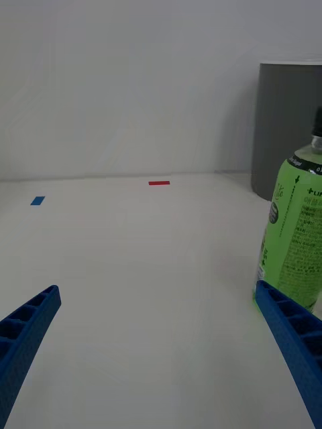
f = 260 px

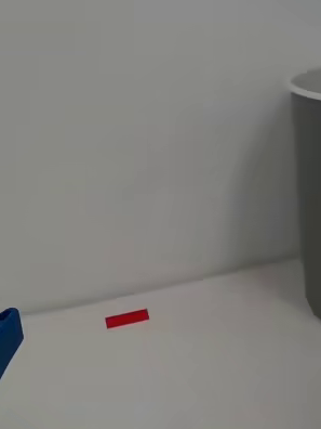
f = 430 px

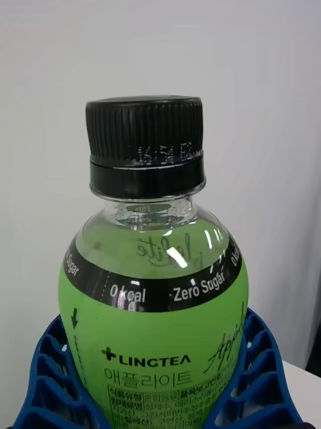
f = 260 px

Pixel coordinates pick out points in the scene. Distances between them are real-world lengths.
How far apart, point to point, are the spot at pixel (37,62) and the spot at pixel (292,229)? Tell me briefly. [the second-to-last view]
That's roughly 32.9cm.

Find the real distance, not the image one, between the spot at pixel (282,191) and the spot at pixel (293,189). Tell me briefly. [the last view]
I get 6.1cm.

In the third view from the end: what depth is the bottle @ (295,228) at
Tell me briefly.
Looks like 21.3cm.

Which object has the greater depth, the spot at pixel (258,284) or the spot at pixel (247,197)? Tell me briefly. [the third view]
The spot at pixel (258,284) is the farther one.

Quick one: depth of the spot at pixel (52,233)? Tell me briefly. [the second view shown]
44.3cm, roughly.

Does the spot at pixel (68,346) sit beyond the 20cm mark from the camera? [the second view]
Yes

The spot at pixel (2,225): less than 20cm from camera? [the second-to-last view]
No

